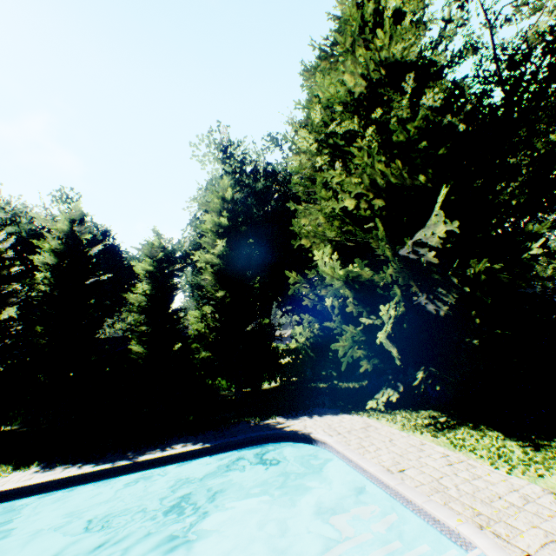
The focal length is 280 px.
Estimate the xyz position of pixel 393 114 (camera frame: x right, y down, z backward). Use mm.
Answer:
(5092, -7244, -12297)

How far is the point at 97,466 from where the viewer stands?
9773 mm

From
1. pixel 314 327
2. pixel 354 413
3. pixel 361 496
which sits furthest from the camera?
pixel 314 327

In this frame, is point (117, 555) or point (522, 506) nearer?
point (522, 506)

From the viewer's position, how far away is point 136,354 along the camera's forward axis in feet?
58.0

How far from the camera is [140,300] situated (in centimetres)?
1859

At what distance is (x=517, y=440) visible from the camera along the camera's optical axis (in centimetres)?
844

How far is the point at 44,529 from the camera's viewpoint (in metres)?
8.89

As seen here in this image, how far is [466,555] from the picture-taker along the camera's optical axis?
4.67 meters

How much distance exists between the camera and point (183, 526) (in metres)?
9.59

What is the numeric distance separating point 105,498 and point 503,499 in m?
11.6

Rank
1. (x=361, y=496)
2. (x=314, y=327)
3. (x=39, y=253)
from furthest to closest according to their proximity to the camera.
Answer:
1. (x=39, y=253)
2. (x=314, y=327)
3. (x=361, y=496)

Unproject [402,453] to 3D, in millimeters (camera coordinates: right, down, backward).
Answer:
(3780, 5308, -8430)

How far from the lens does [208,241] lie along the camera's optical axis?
2247cm

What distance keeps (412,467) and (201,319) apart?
1524 cm

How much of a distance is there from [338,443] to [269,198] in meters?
31.7

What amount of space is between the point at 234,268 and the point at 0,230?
1005 inches

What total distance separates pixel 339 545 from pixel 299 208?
54.8ft

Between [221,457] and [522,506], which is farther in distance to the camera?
[221,457]

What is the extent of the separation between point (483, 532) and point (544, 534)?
38.2 inches

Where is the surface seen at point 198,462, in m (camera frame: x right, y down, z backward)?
(-3.02, 7.01, -10.55)

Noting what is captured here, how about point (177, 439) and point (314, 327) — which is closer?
point (177, 439)

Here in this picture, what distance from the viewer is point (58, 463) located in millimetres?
10617
